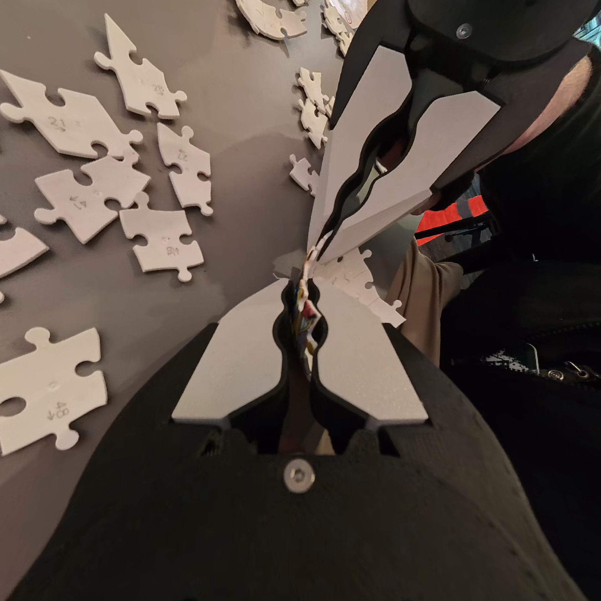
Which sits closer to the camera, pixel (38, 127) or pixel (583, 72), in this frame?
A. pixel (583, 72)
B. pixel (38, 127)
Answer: B
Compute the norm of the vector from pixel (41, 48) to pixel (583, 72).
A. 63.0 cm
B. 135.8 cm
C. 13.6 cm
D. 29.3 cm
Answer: D
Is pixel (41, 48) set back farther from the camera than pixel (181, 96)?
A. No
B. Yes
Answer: A
